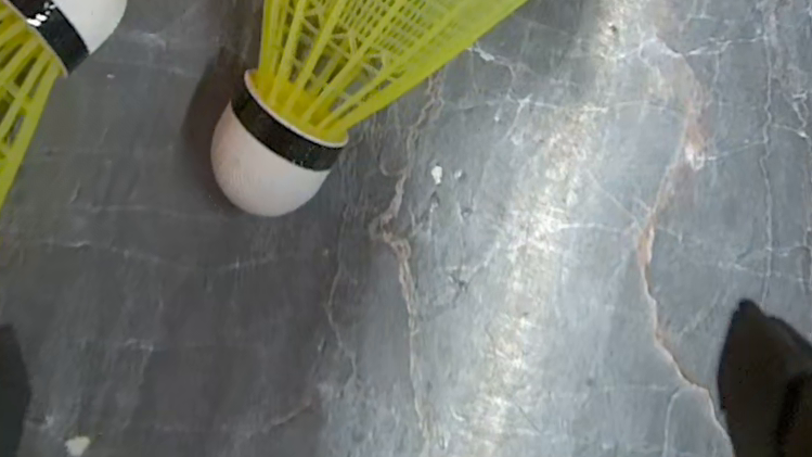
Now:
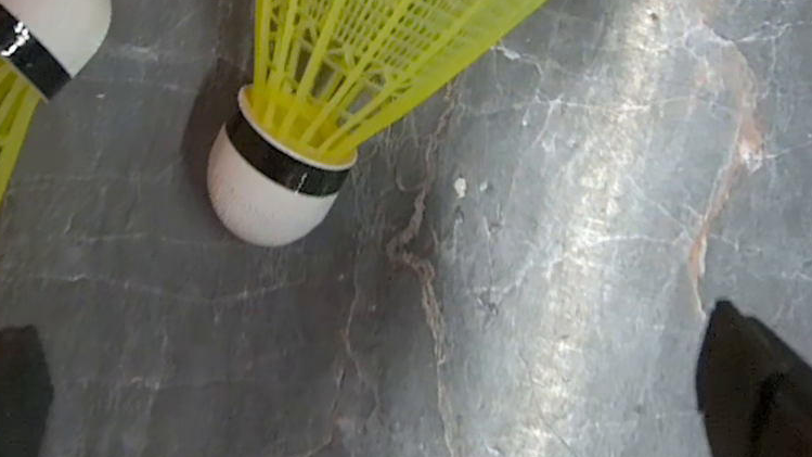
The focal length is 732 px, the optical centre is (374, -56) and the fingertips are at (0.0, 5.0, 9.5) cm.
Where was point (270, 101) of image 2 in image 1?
[274, 82]
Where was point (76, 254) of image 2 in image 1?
[80, 222]
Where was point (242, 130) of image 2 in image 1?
[248, 108]
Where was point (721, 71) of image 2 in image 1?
[671, 80]
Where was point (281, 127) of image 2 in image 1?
[284, 105]
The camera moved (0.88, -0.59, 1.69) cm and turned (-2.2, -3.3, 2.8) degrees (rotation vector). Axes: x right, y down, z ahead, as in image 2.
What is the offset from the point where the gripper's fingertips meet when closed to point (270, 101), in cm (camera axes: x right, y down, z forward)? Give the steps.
In image 1: (274, 82)
Lens distortion: small
Corrected for the turn = (274, 82) rotated by (2.2, 3.3, -2.8) degrees = (323, 56)
Parallax in x = 323 - 270 = 53 px
Pixels from centre = 323 - 374 = -51 px
Depth = (focal length * move right - pixels from centre * move ahead) / parallax = (732 * 0.88 - (-51) * 1.69) / 53 = (644.16 - (-86.19)) / 53 = 730.35 / 53 = 13.8 cm
Right of the camera ~ -2.0 cm
Down from the camera ~ 2.8 cm
Offset = (right, down, depth) - fingertips = (-2.0, 2.8, 13.8) - (0.0, 5.0, 9.5) = (-2.0, -2.2, 4.3) cm
Would closing now pinch that exact spot? no
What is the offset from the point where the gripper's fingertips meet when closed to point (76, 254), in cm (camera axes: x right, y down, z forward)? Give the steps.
In image 1: (80, 222)
Lens distortion: small
Corrected for the turn = (80, 222) rotated by (2.2, 3.3, -2.8) degrees = (144, 197)
Parallax in x = 144 - 76 = 68 px
Pixels from centre = 144 - 374 = -230 px
Depth = (focal length * move right - pixels from centre * move ahead) / parallax = (732 * 0.88 - (-230) * 1.69) / 68 = (644.16 - (-388.7)) / 68 = 1032.86 / 68 = 15.2 cm
Right of the camera ~ -6.2 cm
Down from the camera ~ 6.0 cm
Offset = (right, down, depth) - fingertips = (-6.2, 6.0, 15.2) - (0.0, 5.0, 9.5) = (-6.2, 1.0, 5.7) cm
Would closing now pinch that exact spot? no
